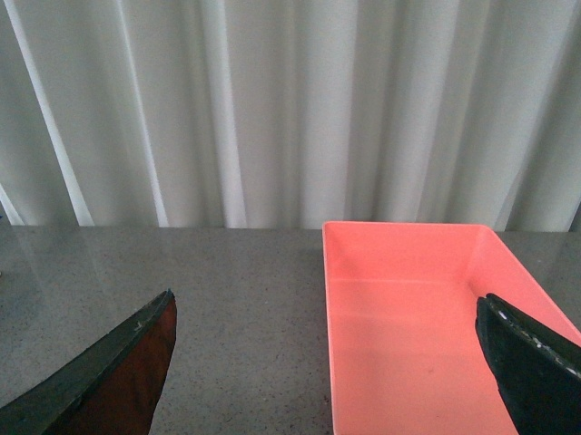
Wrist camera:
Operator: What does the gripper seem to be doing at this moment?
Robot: It seems to be hovering open over the work area, perhaps about to place something or reach for something, but the exact task isn't clear.
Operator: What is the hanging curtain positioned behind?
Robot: The pale curtain hangs behind the dark grey surface and the salmon-pink bin resting on it.
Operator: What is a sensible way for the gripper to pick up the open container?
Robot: Pinch one wall at the rim.
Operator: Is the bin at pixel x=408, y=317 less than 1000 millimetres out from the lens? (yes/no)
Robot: yes
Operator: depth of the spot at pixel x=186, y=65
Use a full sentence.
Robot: The distance from the camera to the spot at pixel x=186, y=65 is 611 millimetres.
